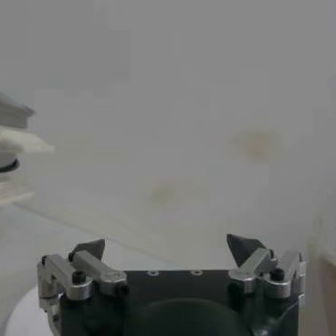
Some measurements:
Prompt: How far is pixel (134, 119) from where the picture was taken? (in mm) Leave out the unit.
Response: 648

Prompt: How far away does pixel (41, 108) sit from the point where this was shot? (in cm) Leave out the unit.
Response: 63.6

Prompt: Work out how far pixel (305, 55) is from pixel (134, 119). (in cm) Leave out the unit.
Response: 39.5

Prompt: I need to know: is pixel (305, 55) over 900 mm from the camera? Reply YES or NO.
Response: NO

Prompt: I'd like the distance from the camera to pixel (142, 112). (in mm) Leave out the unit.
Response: 648

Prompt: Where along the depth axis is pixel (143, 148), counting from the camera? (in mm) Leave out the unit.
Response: 655

